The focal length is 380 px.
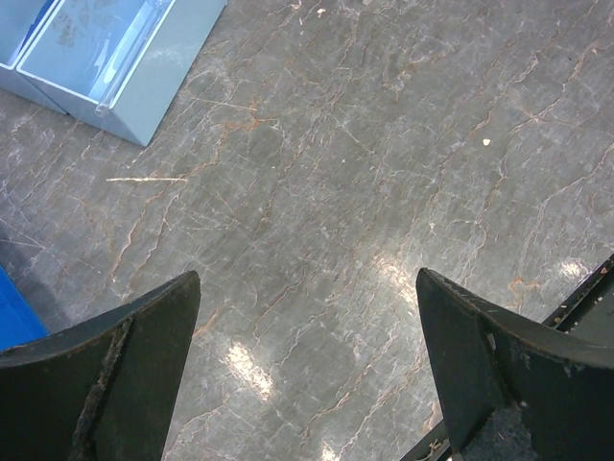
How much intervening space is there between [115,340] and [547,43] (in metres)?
0.454

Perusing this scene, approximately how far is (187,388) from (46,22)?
0.292m

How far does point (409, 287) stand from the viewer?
32.0 centimetres

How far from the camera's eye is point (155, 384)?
107mm

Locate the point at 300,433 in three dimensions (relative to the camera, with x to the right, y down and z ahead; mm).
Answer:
(-9, 159, 295)

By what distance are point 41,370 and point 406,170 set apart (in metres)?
0.316

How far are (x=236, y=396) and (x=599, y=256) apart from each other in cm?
33.8

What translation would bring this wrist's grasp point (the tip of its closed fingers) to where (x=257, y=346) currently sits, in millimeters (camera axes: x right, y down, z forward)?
(-43, 74, 156)

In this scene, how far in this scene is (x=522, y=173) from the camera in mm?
345

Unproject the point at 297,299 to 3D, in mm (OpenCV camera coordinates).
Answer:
(-12, 56, 313)

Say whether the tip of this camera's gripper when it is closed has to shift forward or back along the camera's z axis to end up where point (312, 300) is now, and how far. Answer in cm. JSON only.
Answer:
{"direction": "forward", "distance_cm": 16.5}

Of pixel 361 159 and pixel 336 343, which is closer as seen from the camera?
pixel 336 343

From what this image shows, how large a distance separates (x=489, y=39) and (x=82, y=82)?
0.380 metres

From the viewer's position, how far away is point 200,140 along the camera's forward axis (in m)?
0.334

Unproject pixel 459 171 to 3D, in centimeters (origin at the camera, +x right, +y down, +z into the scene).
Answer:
(13.3, -5.5, 34.2)

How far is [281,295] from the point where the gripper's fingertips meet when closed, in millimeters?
169

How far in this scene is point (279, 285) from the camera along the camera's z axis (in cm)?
31.5

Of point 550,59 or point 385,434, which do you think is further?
point 550,59

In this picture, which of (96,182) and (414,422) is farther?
(96,182)

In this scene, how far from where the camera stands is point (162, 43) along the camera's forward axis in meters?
0.286

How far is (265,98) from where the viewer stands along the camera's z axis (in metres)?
0.345

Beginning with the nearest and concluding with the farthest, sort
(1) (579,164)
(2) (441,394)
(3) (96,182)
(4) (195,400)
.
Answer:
(2) (441,394) < (4) (195,400) < (3) (96,182) < (1) (579,164)

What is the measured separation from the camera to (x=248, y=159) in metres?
0.333

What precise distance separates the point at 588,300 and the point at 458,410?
0.972ft

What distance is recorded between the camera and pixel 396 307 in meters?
0.316

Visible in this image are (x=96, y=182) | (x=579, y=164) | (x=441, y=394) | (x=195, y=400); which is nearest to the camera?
(x=441, y=394)

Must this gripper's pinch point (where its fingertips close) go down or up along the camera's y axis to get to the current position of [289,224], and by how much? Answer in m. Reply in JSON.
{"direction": "up", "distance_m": 0.025}
